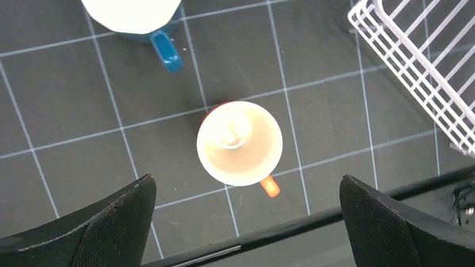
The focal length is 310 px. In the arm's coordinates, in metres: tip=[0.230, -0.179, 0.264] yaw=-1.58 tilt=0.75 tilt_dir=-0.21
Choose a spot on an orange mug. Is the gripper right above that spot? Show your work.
Orange mug: pixel (237, 145)
Where the gripper would land: (212, 131)
Error right in the picture ≈ 0.030 m
Error up in the picture ≈ -0.018 m
Picture right, in the arm's axes = (cos(yaw), sin(yaw)) = (cos(-1.58), sin(-1.58)) = (-0.009, -1.000)
Picture up, in the arm's axes = (-sin(yaw), cos(yaw)) = (1.000, -0.009)
Move = error right × picture right + error up × picture up = 0.030 × (-0.009, -1.000) + (-0.018) × (1.000, -0.009) = (-0.018, -0.030) m
Goal = tip + move = (0.230, -0.179) + (-0.018, -0.030) = (0.212, -0.209) m
Distance to move = √((-0.018)² + (-0.030)²) = 0.035 m
Lined up (within 0.02 m)? 0.035 ≥ 0.02, so no
